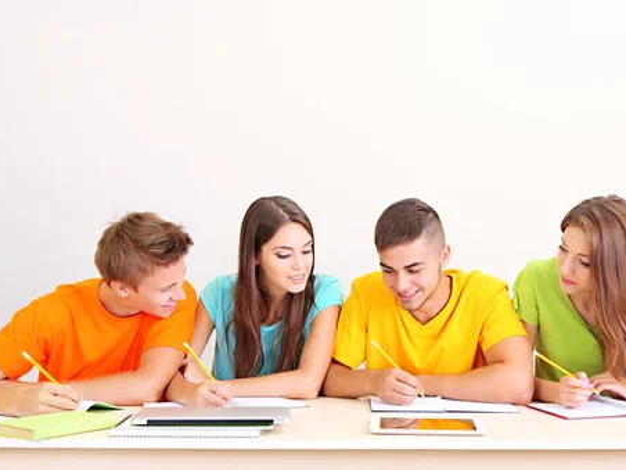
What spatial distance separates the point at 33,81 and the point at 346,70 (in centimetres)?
123

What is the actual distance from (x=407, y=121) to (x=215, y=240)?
890 mm

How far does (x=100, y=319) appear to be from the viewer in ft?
7.62

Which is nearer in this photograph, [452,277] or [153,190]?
[452,277]

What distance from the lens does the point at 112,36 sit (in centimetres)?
347

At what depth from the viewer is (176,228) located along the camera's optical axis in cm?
230

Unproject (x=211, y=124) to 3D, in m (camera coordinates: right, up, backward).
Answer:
(-0.40, 0.44, -3.45)

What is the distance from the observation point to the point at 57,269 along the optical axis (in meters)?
3.44

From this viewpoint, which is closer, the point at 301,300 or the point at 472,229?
the point at 301,300

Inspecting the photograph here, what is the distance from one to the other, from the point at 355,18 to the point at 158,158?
953 millimetres

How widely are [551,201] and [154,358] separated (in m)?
1.85

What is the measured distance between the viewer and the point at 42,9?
3.48 m

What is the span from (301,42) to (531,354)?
5.71 feet

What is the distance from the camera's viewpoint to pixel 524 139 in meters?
3.44

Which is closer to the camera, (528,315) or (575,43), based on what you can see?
(528,315)

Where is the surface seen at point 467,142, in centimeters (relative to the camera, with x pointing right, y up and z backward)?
(61, 37, -343)

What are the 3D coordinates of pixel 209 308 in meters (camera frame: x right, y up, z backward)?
(-0.29, -0.21, -2.49)

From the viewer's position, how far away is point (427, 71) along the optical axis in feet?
11.3

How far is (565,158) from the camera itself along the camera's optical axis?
135 inches

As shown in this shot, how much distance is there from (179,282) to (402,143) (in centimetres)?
144

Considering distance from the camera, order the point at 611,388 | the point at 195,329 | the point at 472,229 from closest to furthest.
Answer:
the point at 611,388, the point at 195,329, the point at 472,229

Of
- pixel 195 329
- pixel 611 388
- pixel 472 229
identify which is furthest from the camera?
pixel 472 229

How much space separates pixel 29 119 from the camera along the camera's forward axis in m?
3.47
